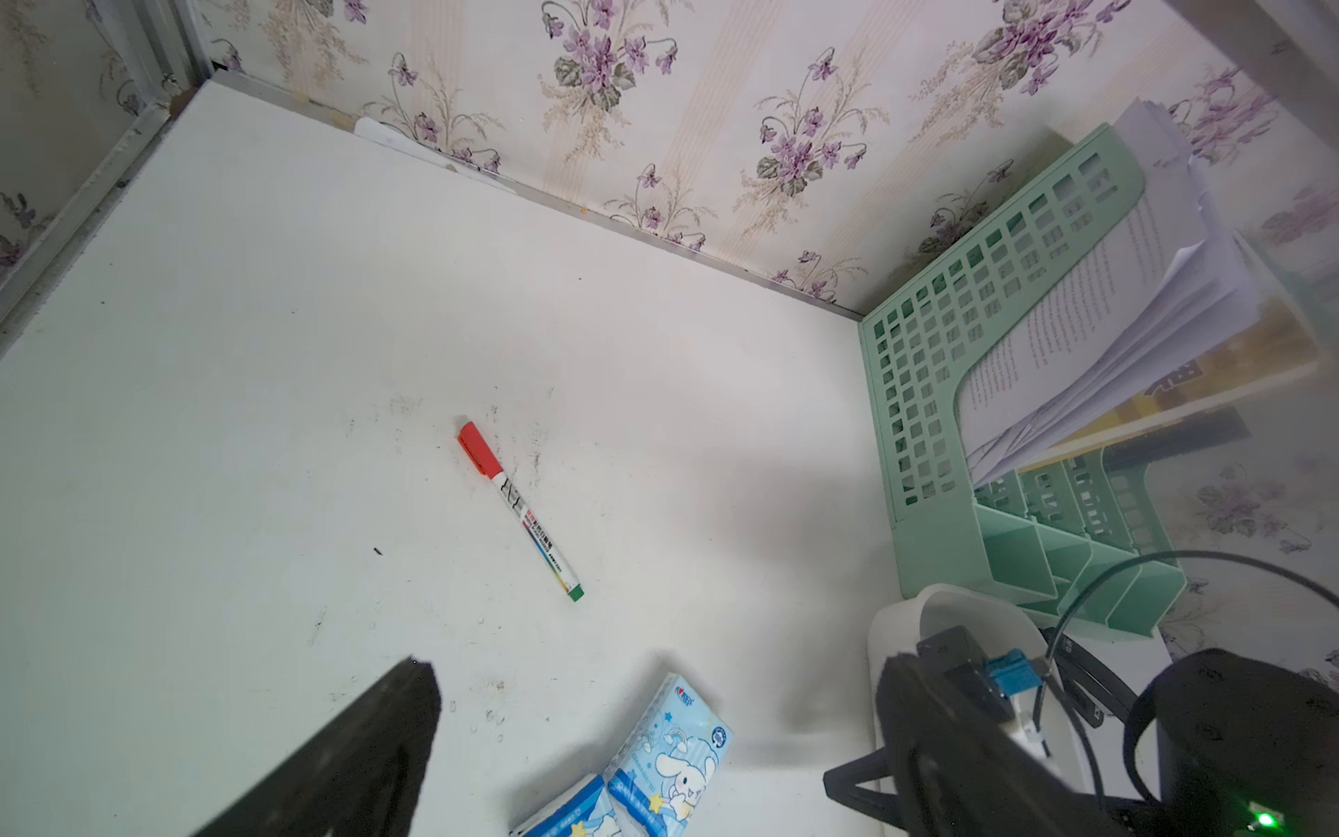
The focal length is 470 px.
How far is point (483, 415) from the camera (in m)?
0.360
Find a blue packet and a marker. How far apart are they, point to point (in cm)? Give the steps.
Blue packet: at (667, 762), depth: about 28.7 cm
Marker: at (471, 440), depth: about 33.9 cm
Offset in the image plane: about 23.0 cm
Depth offset = 33.9 - 28.7 = 5.2 cm
Total distance = sqrt(offset in the image plane^2 + depth offset^2) = sqrt(23.0^2 + 5.2^2) = 23.6 cm
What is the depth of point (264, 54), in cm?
40.5
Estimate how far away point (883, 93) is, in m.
0.436
